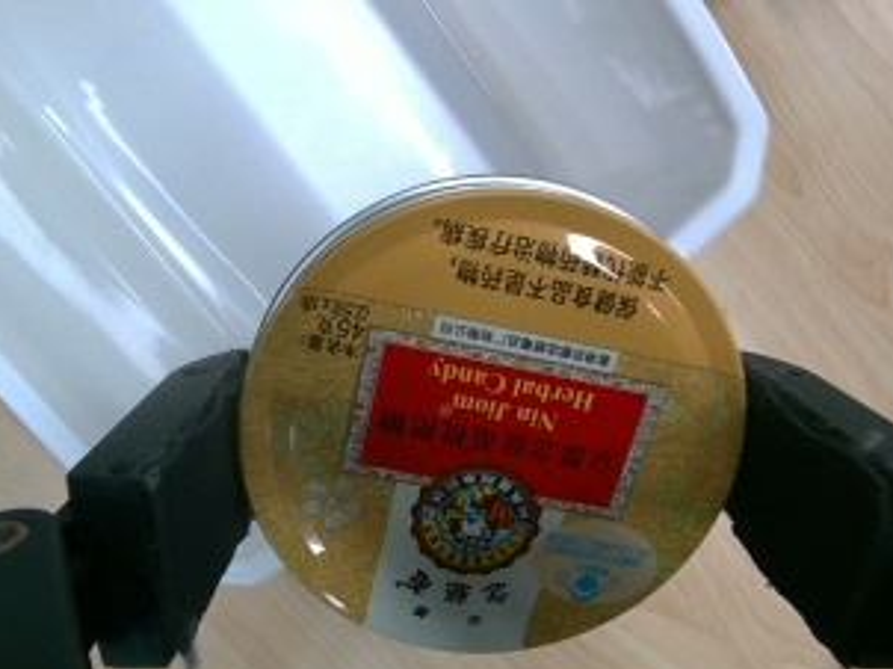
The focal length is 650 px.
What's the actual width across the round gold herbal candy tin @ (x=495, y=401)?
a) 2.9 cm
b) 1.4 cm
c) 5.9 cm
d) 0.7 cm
c)
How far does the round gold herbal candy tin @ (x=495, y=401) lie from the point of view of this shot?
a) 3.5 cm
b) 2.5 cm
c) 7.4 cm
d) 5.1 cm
c)
